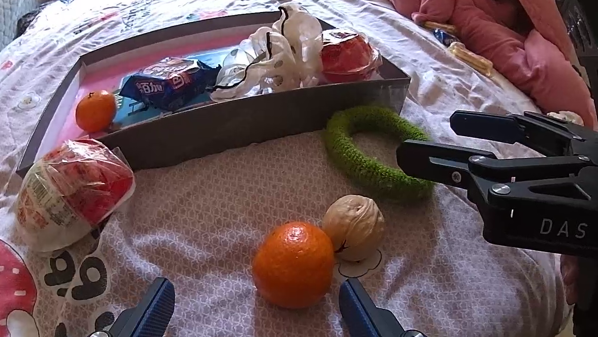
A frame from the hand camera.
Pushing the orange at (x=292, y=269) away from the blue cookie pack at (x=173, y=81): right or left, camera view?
Right.
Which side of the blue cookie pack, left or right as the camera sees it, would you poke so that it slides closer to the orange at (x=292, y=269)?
Left.
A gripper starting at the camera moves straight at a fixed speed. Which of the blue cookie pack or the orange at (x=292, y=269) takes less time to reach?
The orange.
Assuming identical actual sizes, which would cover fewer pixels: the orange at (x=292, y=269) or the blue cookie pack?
The blue cookie pack.
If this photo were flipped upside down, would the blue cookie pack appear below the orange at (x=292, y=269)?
Yes.
